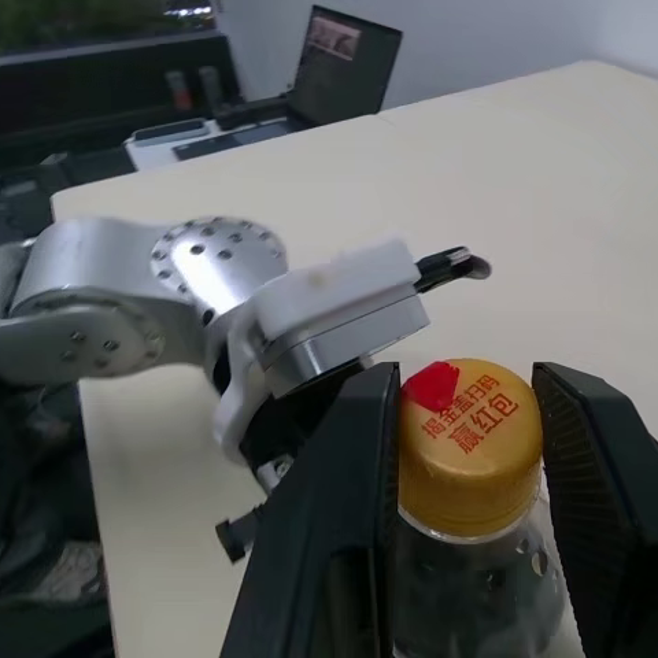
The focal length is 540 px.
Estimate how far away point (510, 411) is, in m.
0.092
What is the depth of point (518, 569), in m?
0.106
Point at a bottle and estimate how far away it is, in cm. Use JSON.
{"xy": [480, 590], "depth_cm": 10.4}
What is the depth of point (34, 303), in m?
0.203
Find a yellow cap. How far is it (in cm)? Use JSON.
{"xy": [470, 453], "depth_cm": 8.6}
